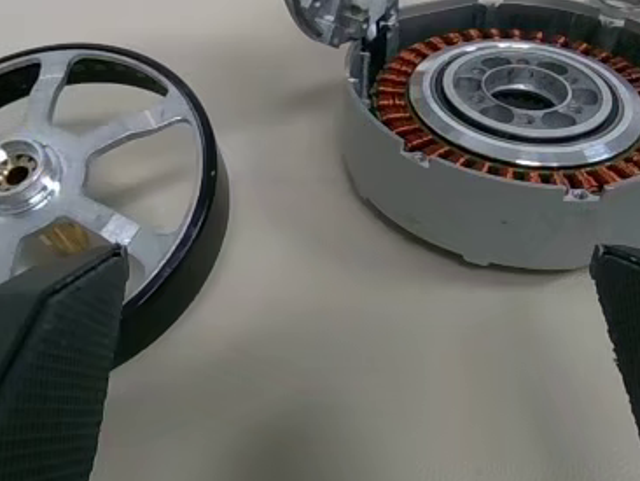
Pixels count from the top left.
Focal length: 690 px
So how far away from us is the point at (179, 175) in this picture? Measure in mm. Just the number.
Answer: 186
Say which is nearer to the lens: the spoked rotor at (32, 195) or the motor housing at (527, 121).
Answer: spoked rotor
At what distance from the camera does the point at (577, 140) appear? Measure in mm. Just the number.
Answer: 162
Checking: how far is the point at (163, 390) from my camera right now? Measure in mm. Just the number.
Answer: 140
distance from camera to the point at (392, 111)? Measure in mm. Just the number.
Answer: 173
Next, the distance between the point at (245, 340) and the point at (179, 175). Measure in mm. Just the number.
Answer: 58
